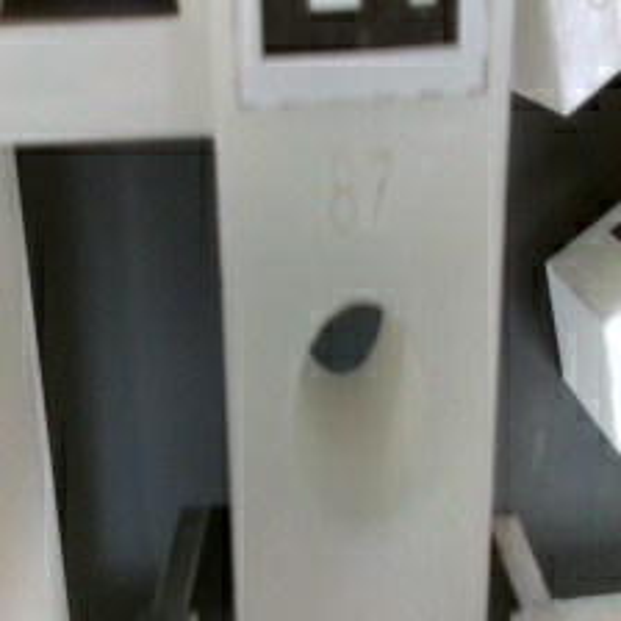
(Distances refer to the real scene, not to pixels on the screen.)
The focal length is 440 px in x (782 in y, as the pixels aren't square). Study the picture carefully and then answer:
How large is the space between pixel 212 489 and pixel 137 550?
1.29 inches

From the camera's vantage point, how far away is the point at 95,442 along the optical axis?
0.533 feet

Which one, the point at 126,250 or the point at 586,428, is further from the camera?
the point at 586,428

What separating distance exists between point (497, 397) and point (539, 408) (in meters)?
0.017

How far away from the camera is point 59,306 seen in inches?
6.02

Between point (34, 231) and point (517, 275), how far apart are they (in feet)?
0.555

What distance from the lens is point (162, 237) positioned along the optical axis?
15.1 centimetres

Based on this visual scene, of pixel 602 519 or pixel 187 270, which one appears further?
pixel 602 519

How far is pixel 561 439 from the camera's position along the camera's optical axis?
6.86 inches

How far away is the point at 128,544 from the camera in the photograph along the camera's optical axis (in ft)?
0.560

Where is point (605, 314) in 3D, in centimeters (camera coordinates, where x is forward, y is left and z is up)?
(13.3, -8.8, -0.2)

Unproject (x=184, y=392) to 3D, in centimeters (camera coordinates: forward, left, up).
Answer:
(16.1, 4.8, -1.8)

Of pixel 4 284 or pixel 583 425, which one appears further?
pixel 583 425

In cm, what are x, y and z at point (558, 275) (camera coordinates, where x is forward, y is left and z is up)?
(15.4, -8.5, 0.6)

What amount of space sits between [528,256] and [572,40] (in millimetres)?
53

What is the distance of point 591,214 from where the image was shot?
159 millimetres

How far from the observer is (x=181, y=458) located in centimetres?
16.6

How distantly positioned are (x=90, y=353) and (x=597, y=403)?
0.574ft

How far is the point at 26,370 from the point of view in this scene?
0.151m

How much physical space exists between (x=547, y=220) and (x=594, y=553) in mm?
88

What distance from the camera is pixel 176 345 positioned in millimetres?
158
